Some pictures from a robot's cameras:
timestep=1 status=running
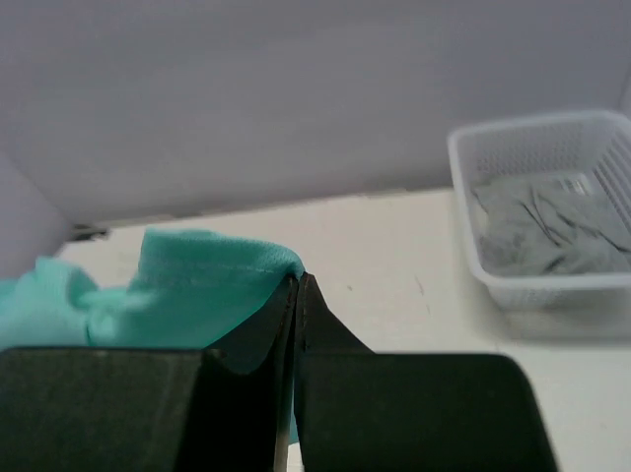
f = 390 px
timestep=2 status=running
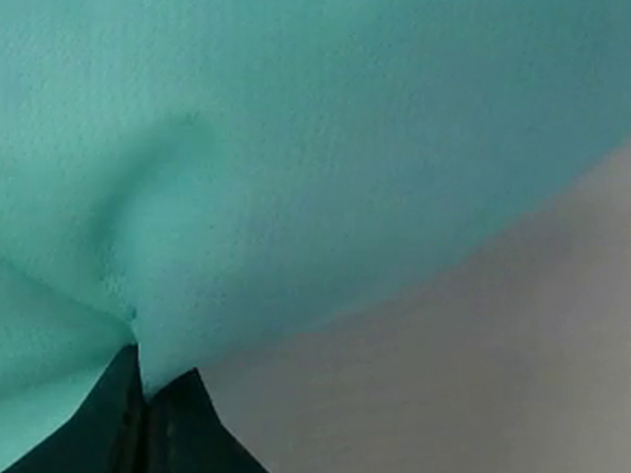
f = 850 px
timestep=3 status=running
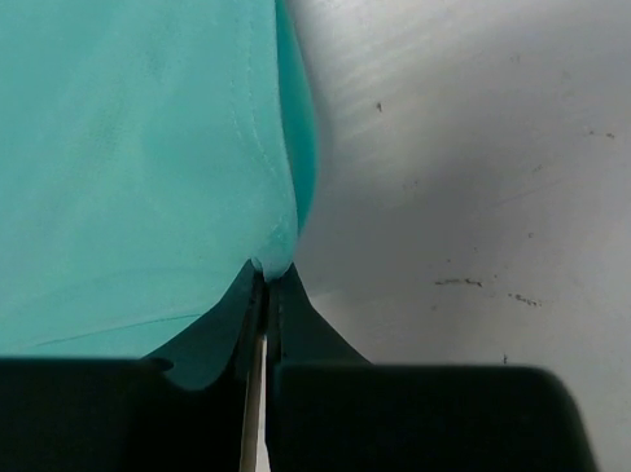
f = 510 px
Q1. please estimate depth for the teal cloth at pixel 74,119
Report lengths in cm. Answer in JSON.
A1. {"estimate_cm": 16.6}

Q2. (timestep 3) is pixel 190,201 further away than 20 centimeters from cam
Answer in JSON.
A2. {"estimate": false}

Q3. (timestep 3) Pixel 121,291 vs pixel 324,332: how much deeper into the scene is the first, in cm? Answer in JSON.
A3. {"estimate_cm": 10.1}

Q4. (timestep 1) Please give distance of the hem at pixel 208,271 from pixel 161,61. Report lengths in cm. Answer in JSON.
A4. {"estimate_cm": 64.2}

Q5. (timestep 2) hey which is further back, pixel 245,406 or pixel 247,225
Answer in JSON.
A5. {"estimate": "pixel 245,406"}

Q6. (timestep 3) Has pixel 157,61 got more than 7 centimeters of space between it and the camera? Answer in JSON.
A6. {"estimate": true}

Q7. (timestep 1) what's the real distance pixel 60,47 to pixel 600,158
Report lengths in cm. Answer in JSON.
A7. {"estimate_cm": 92.9}

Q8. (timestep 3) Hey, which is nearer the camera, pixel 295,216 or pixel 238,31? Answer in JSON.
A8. {"estimate": "pixel 238,31"}

